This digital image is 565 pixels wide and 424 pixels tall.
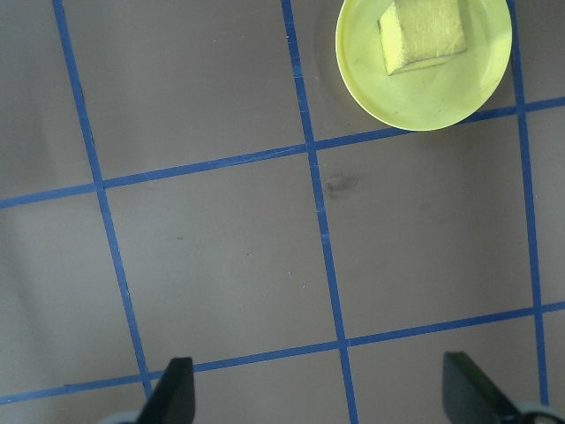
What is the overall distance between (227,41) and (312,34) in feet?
0.305

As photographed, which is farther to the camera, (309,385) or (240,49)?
(309,385)

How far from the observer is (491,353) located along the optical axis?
1.639 feet

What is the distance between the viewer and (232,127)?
0.455m

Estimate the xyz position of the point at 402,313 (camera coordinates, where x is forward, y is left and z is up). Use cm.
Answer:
(49.0, -14.0, -12.2)

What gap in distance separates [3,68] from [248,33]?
0.890ft

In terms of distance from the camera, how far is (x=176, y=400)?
0.399 ft

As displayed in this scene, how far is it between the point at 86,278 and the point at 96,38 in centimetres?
27.1

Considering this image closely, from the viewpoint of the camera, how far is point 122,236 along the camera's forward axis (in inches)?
18.62

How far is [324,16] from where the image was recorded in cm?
43.8

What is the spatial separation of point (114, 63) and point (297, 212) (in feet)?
0.852

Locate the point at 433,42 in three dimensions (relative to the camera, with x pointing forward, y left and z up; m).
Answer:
(0.384, -0.138, 0.159)

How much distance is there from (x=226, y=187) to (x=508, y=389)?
0.429 metres

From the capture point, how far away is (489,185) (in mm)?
468

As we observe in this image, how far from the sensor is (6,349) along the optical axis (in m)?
0.493

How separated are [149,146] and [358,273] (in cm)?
28.1

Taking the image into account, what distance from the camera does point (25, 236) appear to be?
0.472 m

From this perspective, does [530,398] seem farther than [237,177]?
Yes

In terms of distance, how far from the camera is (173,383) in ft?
0.408

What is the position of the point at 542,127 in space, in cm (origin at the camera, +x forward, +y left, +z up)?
(45.8, -28.9, 9.4)
